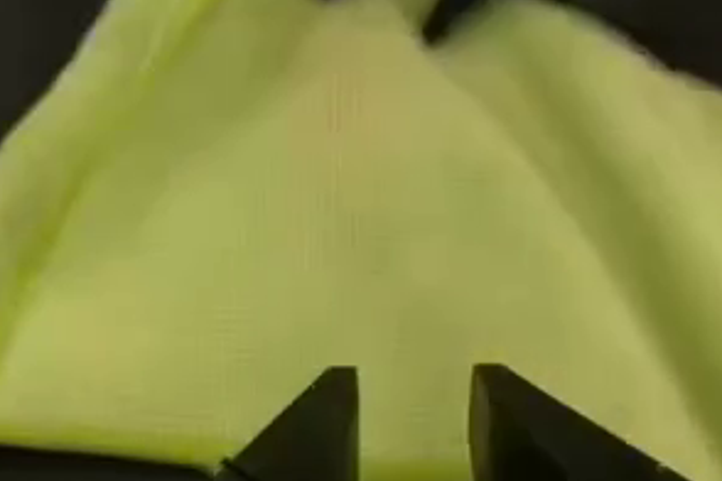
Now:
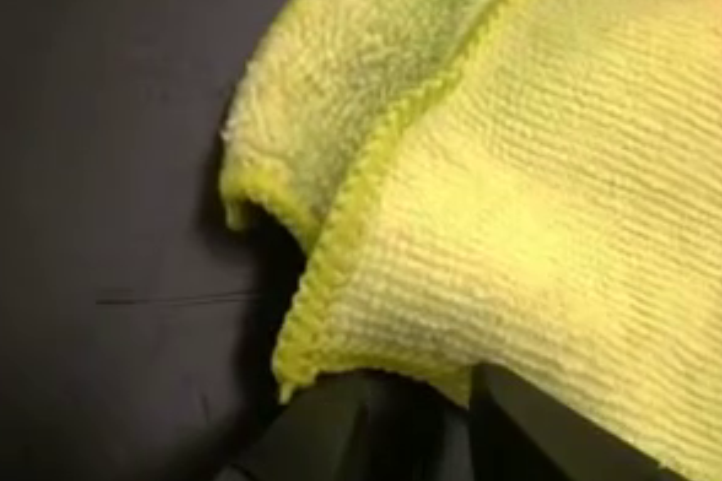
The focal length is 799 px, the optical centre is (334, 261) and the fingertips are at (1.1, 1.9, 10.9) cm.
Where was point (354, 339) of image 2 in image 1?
[4, 417]
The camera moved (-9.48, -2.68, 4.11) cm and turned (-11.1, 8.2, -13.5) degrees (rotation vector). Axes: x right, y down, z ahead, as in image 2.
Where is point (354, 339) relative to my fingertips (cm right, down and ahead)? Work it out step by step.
In image 1: (4, 417)
Lens distortion: small
With the camera's turn undone = (4, 417) rotated by (11.1, -8.2, 13.5) degrees = (-146, 167)
Disparity in x = -146 - 354 = -500 px
Pixels from centre = -146 - 334 = -480 px
Depth = (focal length · move right - pixels from centre · move ahead) / disparity = (799 · (-9.48) - (-480) · 4.11) / (-500) = (-7574.52 - (-1972.8)) / (-500) = -5601.72 / (-500) = 11.2 cm
Right of the camera = (x - centre x) · depth / focal length = (354 - 334) · 11.2 / 799 = 0.3 cm
Down from the camera = (y - centre y) · depth / focal length = (339 - 261) · 11.2 / 799 = 1.1 cm
From the fingertips = (right, down, depth) - fingertips = (0.3, 1.1, 11.2) - (1.1, 1.9, 10.9) = (-0.8, -0.8, 0.3) cm
If I closed now, would that point be between the fingertips? maybe
